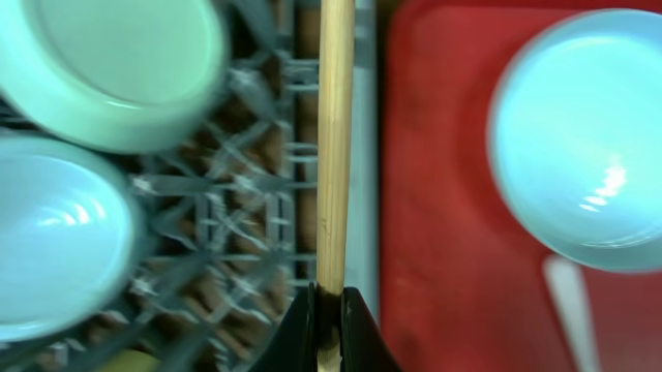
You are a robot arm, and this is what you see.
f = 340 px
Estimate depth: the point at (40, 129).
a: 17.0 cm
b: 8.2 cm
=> a
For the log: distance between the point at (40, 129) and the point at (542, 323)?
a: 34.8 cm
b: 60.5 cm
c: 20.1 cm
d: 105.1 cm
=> a
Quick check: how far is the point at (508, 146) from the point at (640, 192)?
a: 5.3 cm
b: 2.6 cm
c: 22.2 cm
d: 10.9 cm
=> d
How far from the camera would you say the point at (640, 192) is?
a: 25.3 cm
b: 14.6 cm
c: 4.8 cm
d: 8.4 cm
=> a
